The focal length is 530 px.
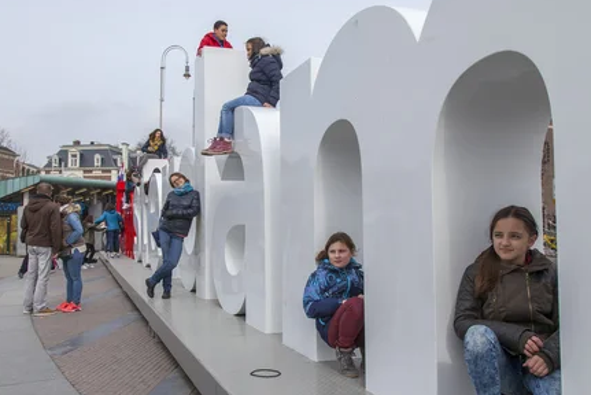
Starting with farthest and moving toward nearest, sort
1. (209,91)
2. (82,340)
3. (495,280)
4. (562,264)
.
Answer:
1. (209,91)
2. (82,340)
3. (495,280)
4. (562,264)

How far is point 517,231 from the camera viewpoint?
8.21 ft

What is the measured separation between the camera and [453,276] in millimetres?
2793

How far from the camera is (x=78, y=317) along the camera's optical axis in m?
7.02

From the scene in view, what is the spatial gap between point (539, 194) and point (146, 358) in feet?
12.8

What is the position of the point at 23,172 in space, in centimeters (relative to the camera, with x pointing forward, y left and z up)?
(6010, 3195, 299)

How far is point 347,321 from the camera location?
349cm

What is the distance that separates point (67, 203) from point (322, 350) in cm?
550

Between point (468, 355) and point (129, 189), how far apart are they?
52.0ft

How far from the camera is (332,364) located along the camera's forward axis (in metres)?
3.88

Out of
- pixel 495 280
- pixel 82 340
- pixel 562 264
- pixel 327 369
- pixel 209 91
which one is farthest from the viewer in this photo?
pixel 209 91

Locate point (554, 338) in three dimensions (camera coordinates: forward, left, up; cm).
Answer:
(223, -107, -58)

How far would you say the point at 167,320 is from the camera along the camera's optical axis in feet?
17.3

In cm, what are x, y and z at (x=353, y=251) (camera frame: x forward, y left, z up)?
(381, -41, -39)

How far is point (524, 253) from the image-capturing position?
99.4 inches

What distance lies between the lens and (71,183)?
2700 centimetres

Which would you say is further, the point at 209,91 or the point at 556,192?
the point at 209,91

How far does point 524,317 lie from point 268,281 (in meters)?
2.83

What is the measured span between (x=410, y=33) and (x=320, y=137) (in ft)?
3.95

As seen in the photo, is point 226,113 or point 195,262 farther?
point 195,262

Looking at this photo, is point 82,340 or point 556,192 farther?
point 82,340

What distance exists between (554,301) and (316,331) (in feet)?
6.22

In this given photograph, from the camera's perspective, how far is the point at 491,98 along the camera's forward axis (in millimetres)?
2735
